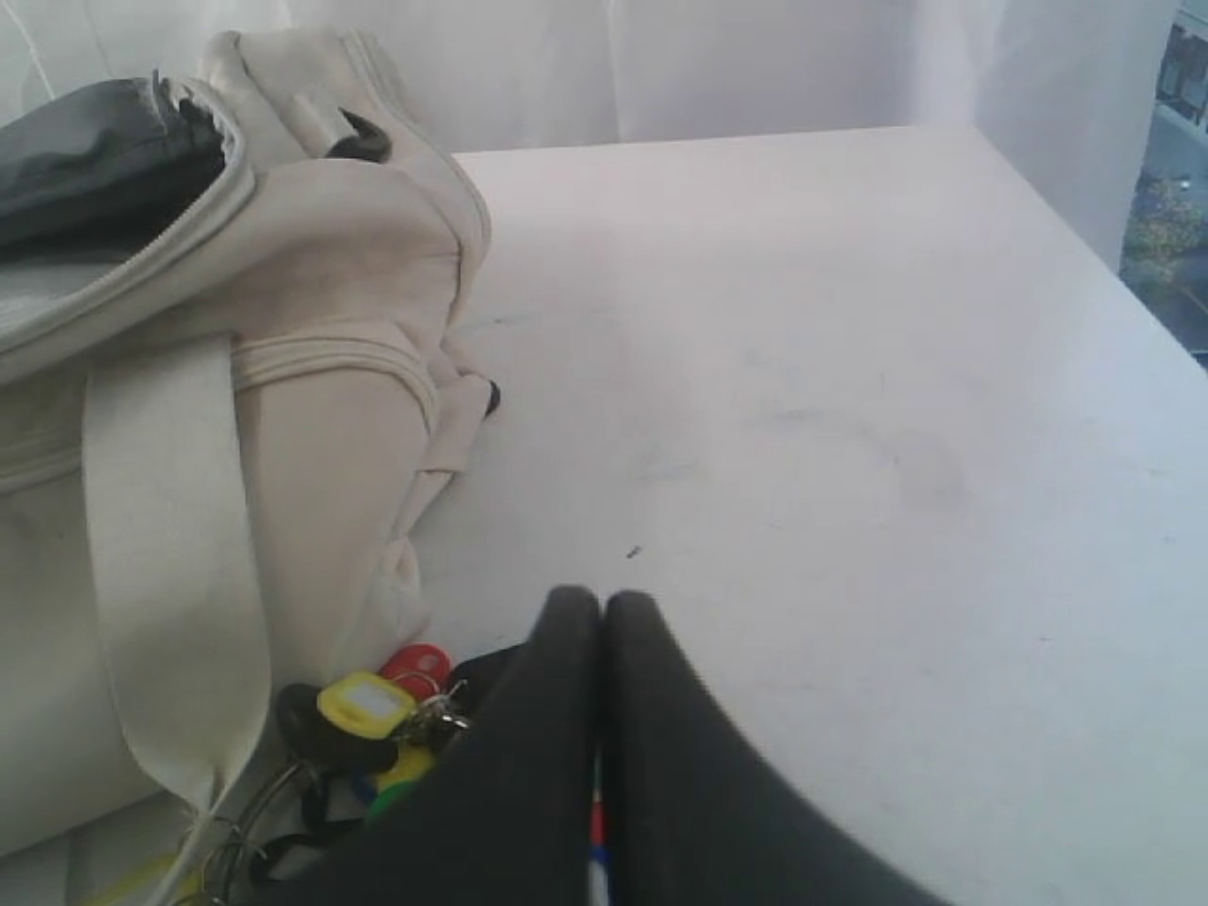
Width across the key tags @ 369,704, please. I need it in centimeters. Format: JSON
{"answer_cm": 2.2}

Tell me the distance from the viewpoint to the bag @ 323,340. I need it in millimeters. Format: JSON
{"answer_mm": 275}

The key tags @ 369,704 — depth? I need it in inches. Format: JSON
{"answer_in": 10.5}

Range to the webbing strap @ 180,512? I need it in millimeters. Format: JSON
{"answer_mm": 248}

